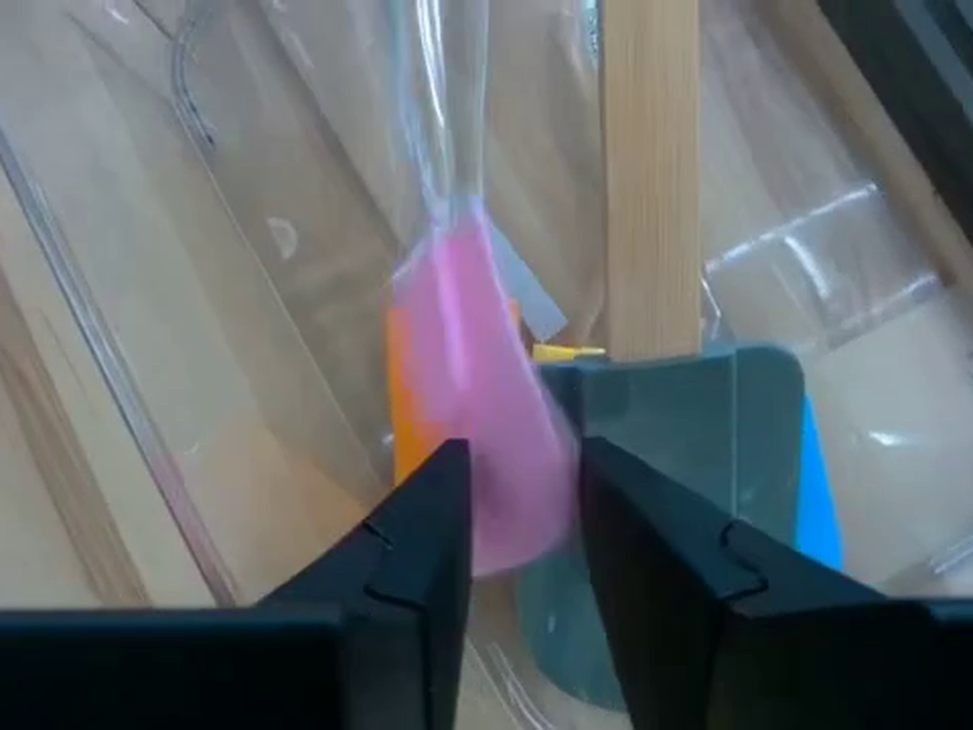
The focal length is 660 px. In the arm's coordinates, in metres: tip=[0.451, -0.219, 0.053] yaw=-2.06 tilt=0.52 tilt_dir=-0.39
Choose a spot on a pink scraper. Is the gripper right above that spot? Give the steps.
Pink scraper: pixel (487, 439)
Going straight down, the gripper lands at: (537, 474)
Error right in the picture ≈ -0.008 m
Error up in the picture ≈ 0.006 m
Picture right, in the arm's axes = (cos(yaw), sin(yaw)) = (cos(-2.06), sin(-2.06)) = (-0.470, -0.883)
Picture up, in the arm's axes = (-sin(yaw), cos(yaw)) = (0.883, -0.470)
Move = error right × picture right + error up × picture up = -0.008 × (-0.470, -0.883) + 0.006 × (0.883, -0.470) = (0.009, 0.004) m
New position = tip + move = (0.451, -0.219) + (0.009, 0.004) = (0.460, -0.215) m
Distance to move = √(0.009² + 0.004²) = 0.010 m
Lined up (within 0.02 m)? 0.010 < 0.02, so yes
